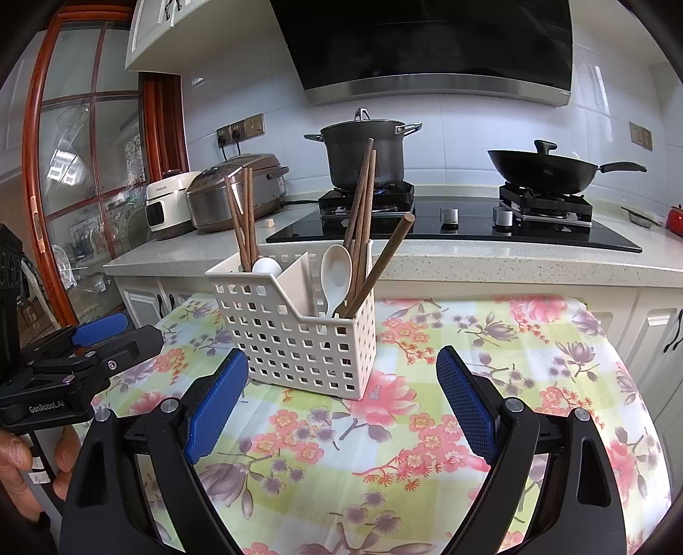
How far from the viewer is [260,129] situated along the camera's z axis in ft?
2.98

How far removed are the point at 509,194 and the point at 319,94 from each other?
665 millimetres

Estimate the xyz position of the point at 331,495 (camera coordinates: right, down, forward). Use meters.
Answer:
(-0.010, 0.174, 0.162)

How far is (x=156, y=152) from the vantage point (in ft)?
3.08

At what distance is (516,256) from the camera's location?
1.005 feet

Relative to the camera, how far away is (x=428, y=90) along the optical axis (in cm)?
64.0

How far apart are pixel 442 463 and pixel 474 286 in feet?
0.86

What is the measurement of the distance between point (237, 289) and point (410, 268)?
23.3 centimetres

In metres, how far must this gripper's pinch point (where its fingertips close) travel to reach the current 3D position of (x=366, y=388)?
0.17

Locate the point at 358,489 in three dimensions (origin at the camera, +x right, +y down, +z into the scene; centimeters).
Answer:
(1.3, 16.9, 16.6)

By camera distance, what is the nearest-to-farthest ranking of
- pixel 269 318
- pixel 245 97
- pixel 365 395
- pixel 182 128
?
pixel 269 318 < pixel 365 395 < pixel 245 97 < pixel 182 128

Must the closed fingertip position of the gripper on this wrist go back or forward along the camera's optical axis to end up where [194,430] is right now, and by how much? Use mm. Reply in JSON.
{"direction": "back", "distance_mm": 66}

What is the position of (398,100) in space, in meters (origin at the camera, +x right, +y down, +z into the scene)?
(0.190, -0.625, 0.735)

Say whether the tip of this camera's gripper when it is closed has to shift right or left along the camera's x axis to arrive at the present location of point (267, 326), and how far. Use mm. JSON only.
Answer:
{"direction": "left", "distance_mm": 72}

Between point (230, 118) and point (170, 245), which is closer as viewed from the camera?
point (170, 245)

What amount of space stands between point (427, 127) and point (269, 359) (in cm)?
86.3

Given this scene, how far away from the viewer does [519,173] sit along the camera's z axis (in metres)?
0.45

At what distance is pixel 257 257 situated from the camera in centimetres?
29.1

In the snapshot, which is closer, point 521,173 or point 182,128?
point 521,173

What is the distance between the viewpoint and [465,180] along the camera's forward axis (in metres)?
0.80

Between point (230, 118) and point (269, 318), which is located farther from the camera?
point (230, 118)

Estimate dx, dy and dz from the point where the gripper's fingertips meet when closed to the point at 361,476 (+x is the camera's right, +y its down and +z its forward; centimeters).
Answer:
(1.4, 12.7, 4.9)

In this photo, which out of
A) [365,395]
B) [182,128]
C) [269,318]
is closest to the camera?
[269,318]

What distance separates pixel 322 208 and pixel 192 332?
0.39m

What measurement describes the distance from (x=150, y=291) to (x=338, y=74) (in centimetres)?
89.3

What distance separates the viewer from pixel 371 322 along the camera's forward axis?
276 millimetres

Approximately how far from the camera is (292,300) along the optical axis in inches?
9.98
